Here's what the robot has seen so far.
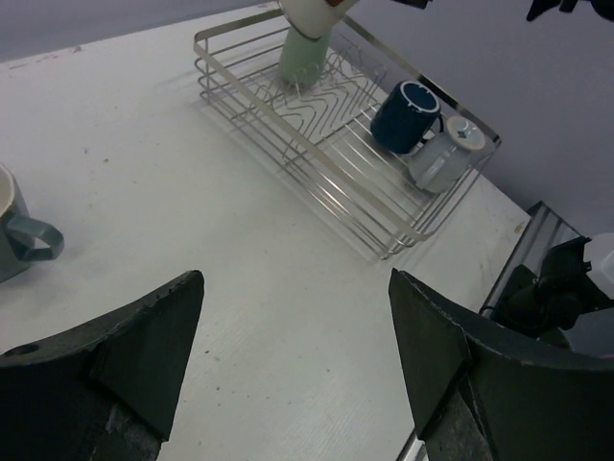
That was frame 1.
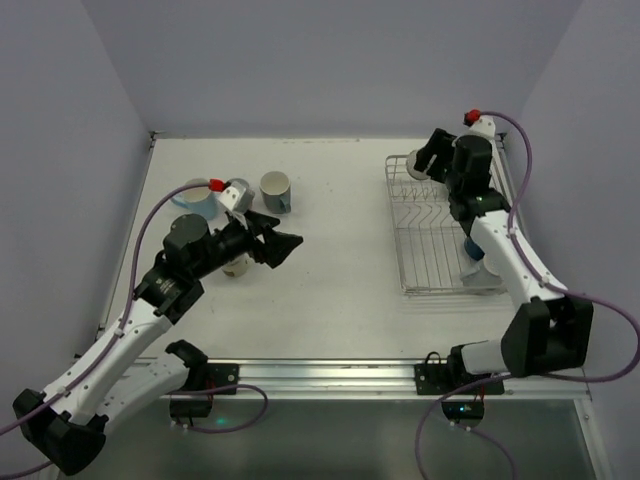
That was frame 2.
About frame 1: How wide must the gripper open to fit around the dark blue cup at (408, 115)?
8.5 cm
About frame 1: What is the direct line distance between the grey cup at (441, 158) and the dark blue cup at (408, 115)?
8.4 cm
